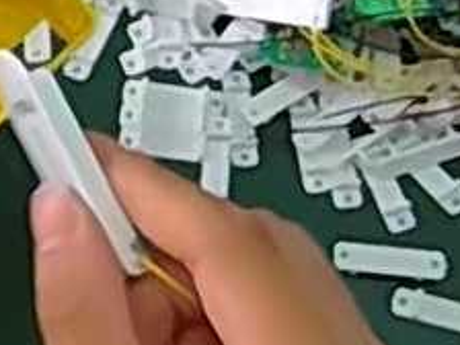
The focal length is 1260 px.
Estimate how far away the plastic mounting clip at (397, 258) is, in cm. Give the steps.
Edges: (332, 256), (448, 267)
Actual size ≈ 4.0 cm
Apparent size = √((448 - 332)² + (267 - 256)²) = 117 px
Distance = focal length · actual size / apparent size = 1260 · 4.0 / 117 = 43.1 cm
